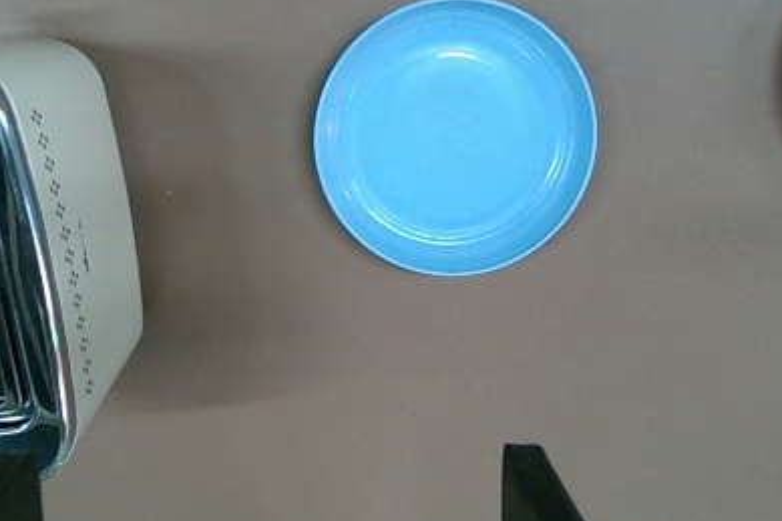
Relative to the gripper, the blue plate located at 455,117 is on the right.
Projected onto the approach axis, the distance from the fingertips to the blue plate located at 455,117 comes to 40.4cm.
